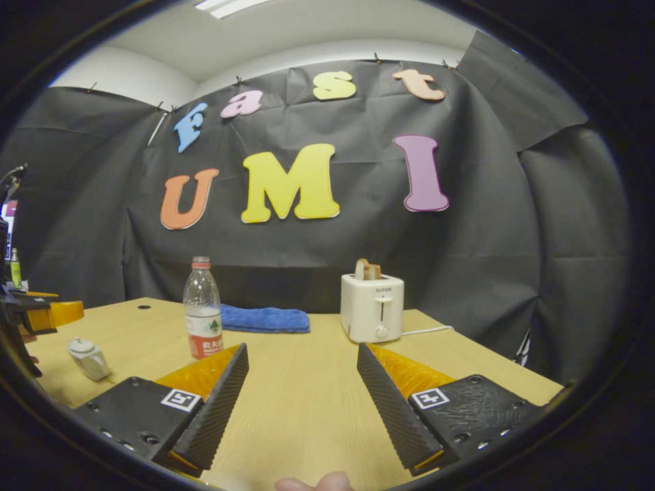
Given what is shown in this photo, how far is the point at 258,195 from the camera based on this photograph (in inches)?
30.16

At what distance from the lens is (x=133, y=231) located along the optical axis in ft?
2.807

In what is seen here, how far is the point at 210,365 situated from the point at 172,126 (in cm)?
160.3

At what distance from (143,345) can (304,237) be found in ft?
1.972

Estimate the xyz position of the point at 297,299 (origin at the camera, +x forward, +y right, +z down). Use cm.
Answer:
(72.8, -10.2, 20.9)

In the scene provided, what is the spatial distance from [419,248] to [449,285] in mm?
178

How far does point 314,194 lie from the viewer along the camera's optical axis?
0.728 m

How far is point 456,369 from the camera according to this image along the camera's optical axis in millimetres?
287

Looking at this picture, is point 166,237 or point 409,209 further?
point 166,237

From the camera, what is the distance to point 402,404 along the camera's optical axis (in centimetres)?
6.5

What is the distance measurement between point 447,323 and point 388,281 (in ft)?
1.263

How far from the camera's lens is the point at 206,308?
0.933 ft

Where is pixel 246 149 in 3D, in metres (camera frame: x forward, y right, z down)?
(0.809, -0.334, -0.470)

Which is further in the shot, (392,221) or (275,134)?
(275,134)

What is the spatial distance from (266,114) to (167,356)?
1097 millimetres

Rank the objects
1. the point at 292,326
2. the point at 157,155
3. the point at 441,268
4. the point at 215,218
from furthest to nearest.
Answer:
the point at 157,155 > the point at 215,218 > the point at 441,268 > the point at 292,326

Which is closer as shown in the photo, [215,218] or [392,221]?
[392,221]

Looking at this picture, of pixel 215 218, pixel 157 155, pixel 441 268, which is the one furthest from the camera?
pixel 157 155

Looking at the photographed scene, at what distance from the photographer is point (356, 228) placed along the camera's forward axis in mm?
689

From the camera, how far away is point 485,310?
23.02 inches

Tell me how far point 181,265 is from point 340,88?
117.2 cm

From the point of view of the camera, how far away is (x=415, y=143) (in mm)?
669

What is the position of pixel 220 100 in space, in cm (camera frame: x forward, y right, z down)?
(91.0, -60.2, -99.8)
